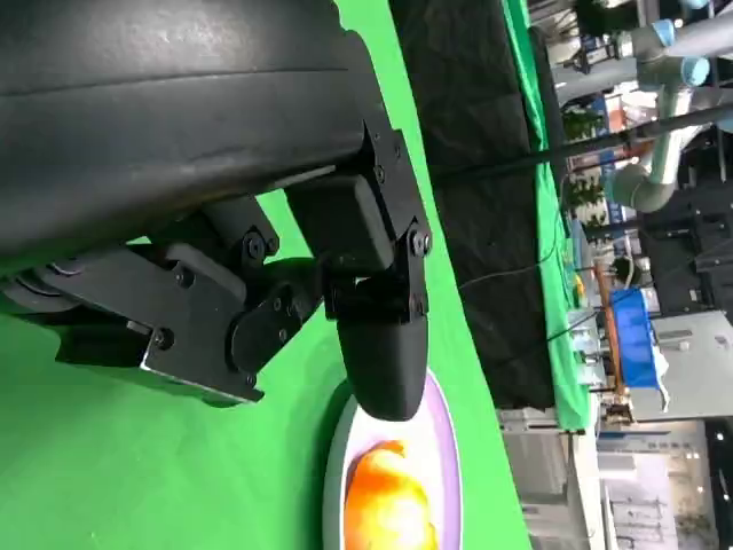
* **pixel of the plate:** [447, 435]
